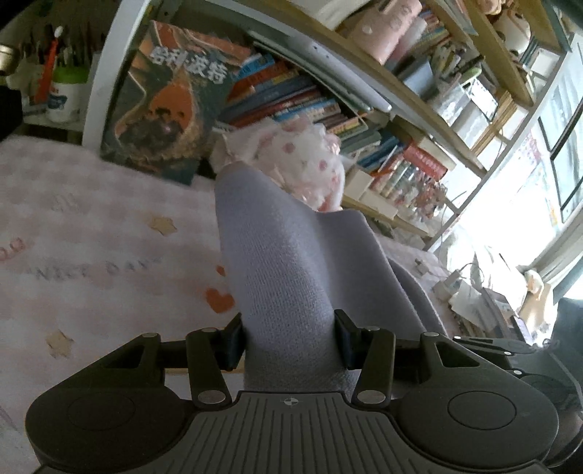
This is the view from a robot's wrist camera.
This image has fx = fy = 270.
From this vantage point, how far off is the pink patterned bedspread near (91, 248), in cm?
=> I'd say 23.0 centimetres.
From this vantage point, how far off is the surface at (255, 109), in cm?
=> I'd say 46.3 centimetres.
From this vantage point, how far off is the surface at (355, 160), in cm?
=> I'd say 59.6 centimetres.
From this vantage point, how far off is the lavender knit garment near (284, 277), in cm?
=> I'd say 12.6 centimetres.
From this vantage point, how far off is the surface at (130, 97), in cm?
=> I'd say 29.6 centimetres.
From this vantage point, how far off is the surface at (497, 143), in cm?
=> I'd say 62.4 centimetres.
